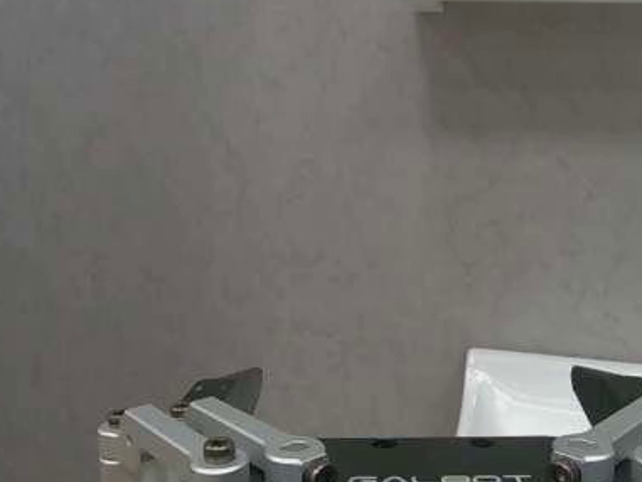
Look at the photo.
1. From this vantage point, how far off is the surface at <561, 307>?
Around 71.1 centimeters.
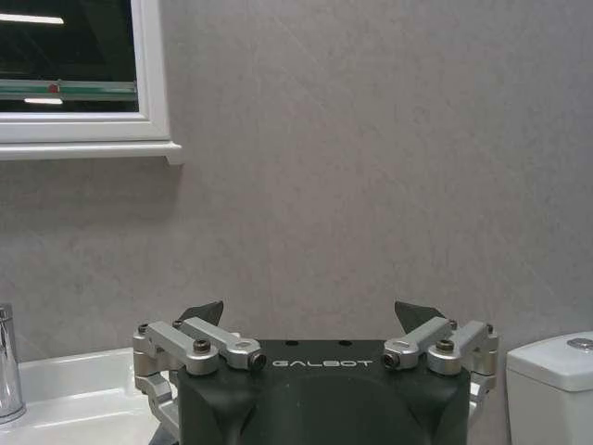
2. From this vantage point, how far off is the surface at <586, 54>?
Around 105.4 centimeters.
